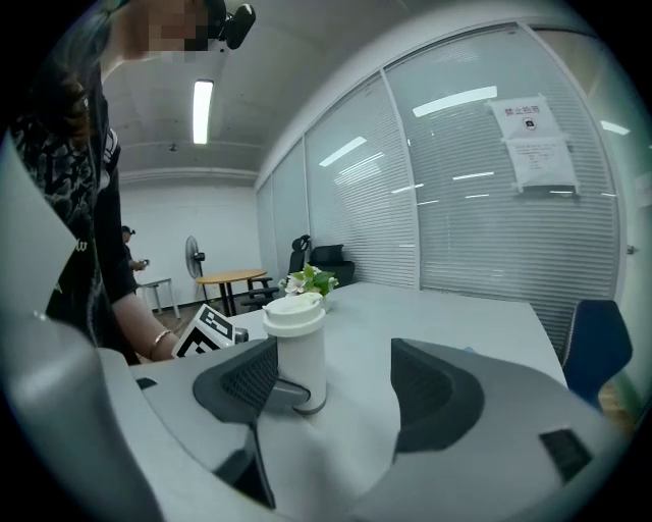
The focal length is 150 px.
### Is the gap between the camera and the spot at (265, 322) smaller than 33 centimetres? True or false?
True.

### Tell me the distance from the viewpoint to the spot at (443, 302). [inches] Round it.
23

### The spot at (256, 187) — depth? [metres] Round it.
3.22

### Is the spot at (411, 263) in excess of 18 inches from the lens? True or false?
True.

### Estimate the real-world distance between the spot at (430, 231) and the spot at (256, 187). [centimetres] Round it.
374

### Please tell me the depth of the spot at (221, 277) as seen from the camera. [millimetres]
1818

